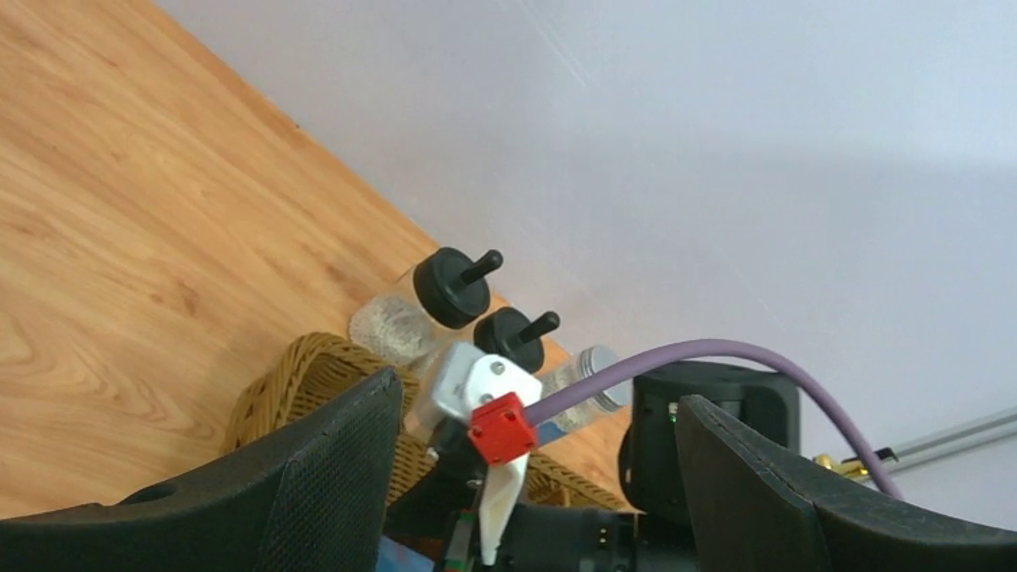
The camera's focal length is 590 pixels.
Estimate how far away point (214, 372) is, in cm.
38.7
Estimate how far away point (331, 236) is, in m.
0.527
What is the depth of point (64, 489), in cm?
29.7
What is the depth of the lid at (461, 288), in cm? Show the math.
Actual size: about 6.1 cm
Opposite edges: (414, 286), (488, 290)
Size in pixels = sqrt((488 - 414)^2 + (290 - 286)^2) = 74 px
Depth = focal length * actual size / size in pixels = 590 * 6.1 / 74 = 48.6 cm
